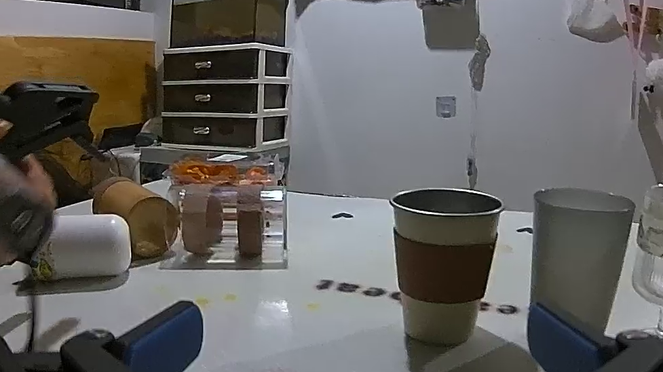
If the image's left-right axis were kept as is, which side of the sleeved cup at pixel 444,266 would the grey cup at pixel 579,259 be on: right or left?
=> Right.
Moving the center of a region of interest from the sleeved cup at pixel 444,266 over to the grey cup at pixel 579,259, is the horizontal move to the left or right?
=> Right.
